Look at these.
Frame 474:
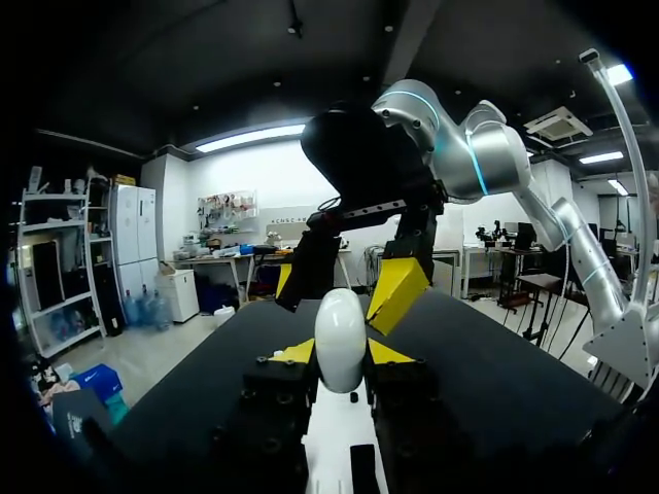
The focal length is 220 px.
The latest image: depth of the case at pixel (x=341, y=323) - 0.3ft
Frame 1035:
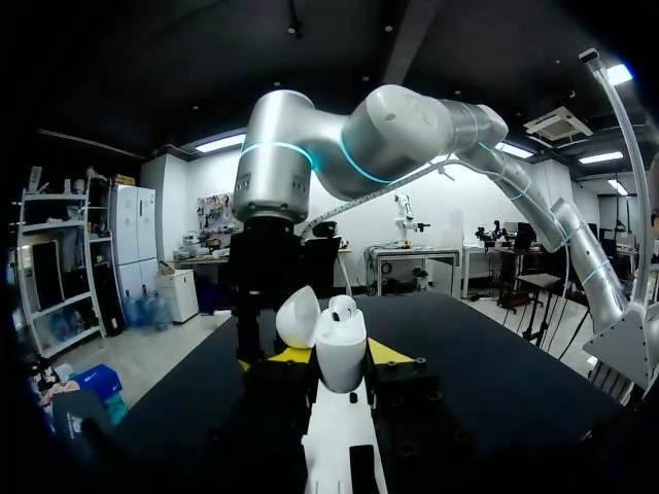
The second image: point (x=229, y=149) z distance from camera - 9.9ft
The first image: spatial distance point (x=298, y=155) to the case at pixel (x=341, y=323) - 11.3ft
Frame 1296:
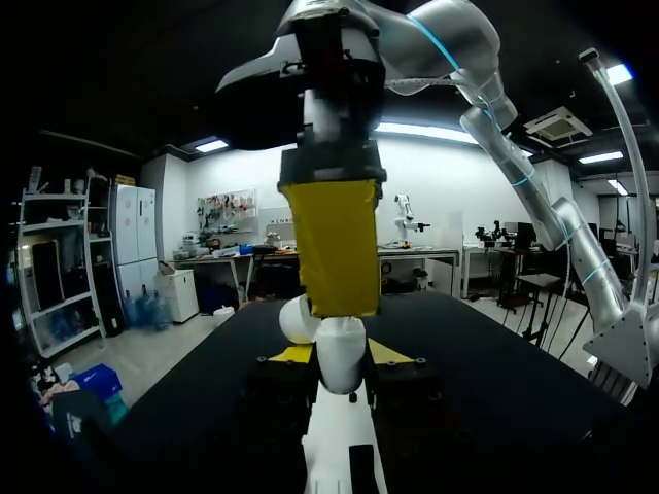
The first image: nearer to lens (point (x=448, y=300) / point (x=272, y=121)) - point (x=448, y=300)
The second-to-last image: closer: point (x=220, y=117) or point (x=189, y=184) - point (x=220, y=117)
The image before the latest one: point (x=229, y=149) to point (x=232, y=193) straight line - 2.8ft
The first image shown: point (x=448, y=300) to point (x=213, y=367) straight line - 2.2ft
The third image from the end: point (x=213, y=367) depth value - 1.0ft
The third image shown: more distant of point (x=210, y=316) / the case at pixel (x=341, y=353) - point (x=210, y=316)
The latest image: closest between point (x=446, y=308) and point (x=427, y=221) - point (x=446, y=308)
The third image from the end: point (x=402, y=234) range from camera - 0.4ft
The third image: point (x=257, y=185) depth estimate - 10.0ft
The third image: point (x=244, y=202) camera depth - 10.0ft
